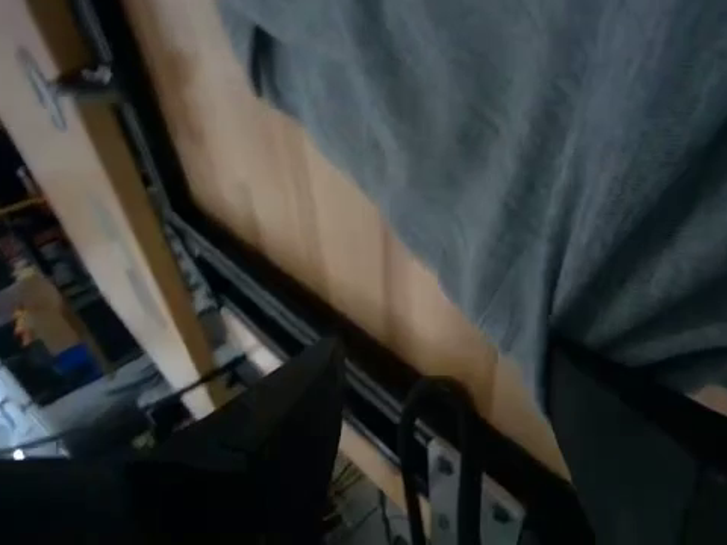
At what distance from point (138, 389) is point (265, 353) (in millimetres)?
3910

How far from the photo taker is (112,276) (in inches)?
33.67

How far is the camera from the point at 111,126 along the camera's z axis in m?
0.438

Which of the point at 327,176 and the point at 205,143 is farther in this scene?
the point at 205,143

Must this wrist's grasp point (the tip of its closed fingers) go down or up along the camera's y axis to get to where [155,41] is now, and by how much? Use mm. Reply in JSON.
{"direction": "up", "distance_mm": 161}

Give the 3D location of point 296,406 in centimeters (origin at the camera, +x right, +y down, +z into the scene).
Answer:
(-1.0, 1.9, 7.2)

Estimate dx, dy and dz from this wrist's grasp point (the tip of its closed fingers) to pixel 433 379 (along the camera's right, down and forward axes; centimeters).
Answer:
(1.5, 3.1, 12.6)

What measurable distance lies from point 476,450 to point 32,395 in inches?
167.06

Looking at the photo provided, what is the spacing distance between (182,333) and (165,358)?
25.8 cm

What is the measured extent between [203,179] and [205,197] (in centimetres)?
2.4

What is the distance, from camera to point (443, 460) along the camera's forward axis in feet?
0.717

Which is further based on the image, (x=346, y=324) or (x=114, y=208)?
(x=114, y=208)

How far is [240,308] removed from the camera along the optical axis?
0.393 m

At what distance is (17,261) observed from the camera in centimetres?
275.0

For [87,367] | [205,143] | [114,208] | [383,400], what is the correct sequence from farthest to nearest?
[87,367], [114,208], [205,143], [383,400]

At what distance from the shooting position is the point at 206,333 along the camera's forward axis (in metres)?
0.599

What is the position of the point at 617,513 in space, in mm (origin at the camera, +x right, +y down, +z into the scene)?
(40, 38, 73)

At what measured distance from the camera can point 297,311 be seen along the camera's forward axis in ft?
0.994

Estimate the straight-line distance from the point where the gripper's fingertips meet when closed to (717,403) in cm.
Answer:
7.3

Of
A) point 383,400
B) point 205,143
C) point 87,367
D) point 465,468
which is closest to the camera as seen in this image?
point 465,468

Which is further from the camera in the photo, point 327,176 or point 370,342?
point 370,342

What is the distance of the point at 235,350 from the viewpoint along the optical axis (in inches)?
22.28

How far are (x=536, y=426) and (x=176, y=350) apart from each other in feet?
1.900

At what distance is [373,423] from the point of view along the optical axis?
0.932 ft

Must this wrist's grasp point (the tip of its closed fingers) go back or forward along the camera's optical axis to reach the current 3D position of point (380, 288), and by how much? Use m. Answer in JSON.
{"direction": "forward", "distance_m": 0.132}

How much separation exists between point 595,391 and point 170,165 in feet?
1.212

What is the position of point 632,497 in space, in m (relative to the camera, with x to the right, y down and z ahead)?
(0.040, 0.034, 0.069)
